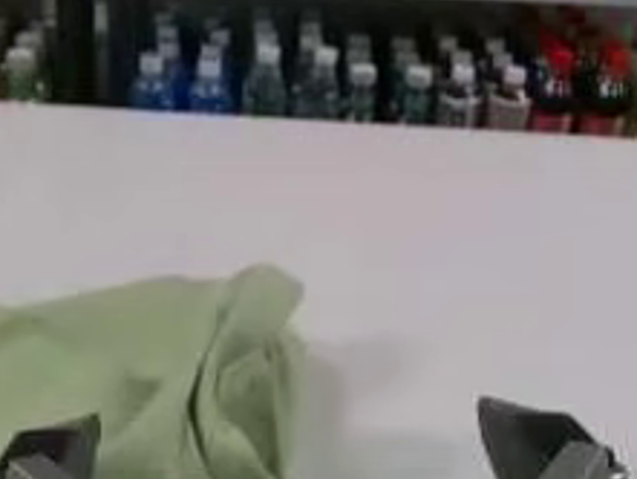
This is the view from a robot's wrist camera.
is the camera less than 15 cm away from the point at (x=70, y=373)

Nope

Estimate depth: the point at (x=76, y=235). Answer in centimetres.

46.5 cm

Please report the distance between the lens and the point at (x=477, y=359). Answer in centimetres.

40.8 cm

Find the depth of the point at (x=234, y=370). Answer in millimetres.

348 mm

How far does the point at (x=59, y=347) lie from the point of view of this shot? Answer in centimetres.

37.9 cm

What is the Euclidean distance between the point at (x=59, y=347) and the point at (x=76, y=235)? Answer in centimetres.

9.9 cm

